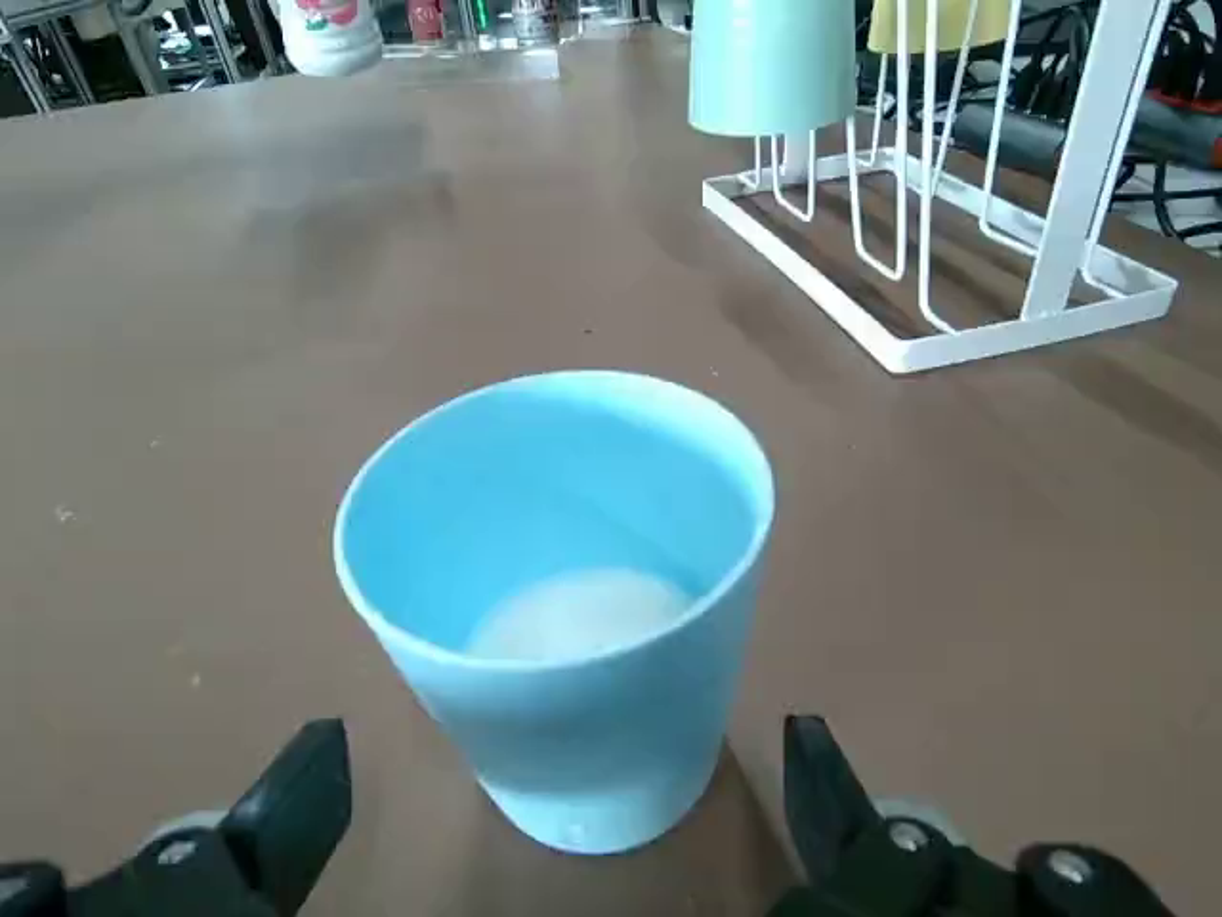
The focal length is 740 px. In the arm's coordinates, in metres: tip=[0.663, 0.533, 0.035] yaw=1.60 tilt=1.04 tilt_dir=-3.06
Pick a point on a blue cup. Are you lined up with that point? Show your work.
Blue cup: pixel (571, 629)
Where the gripper would land if lowered straight down: (588, 790)
Offset right in the image ≈ 0.000 m
Offset up in the image ≈ 0.020 m
Image right, in the arm's axes = (cos(yaw), sin(yaw)) = (cos(1.60), sin(1.60)) = (-0.029, 1.000)
Image up, in the arm's axes = (-sin(yaw), cos(yaw)) = (-1.000, -0.029)
Move = offset right * image right + offset up * image up = 0.000 * (-0.029, 1.000) + 0.020 * (-1.000, -0.029) = (-0.020, -0.001) m
Target = tip + move = (0.663, 0.533) + (-0.020, -0.001) = (0.643, 0.532) m
Length of the move = sqrt((-0.020)^2 + (-0.001)^2) = 0.02002 m
Lined up (within 0.02 m)? 0.02002 >= 0.02, so no
